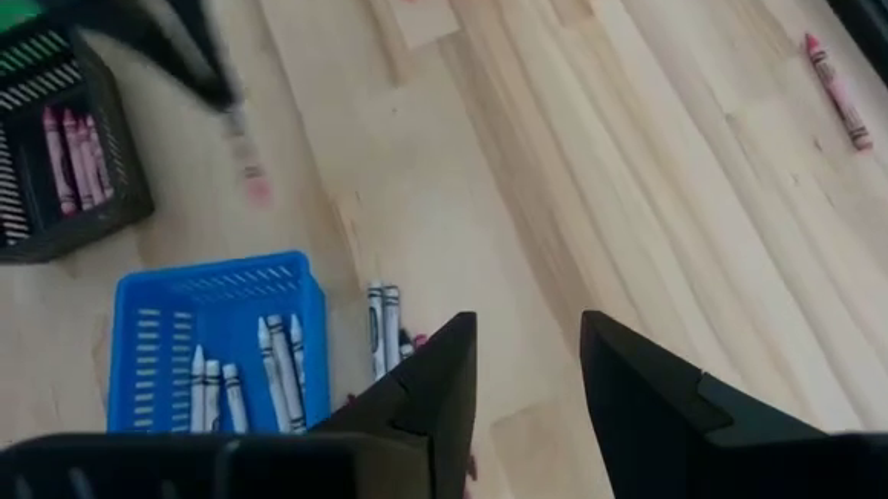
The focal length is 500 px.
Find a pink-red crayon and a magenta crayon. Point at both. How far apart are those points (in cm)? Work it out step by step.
Pink-red crayon: at (832, 80), depth ≈ 34.0 cm
Magenta crayon: at (69, 123), depth ≈ 36.6 cm
Offset in the image plane ≈ 55.0 cm
Depth offset = 36.6 − 34.0 = 2.6 cm
Distance = √(offset in the image plane² + depth offset²) = √(55.0² + 2.6²) = 55.1 cm
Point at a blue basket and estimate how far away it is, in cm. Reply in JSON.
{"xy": [186, 306], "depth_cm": 31.2}
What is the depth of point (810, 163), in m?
0.332
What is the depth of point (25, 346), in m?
0.334
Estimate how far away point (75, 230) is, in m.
0.314
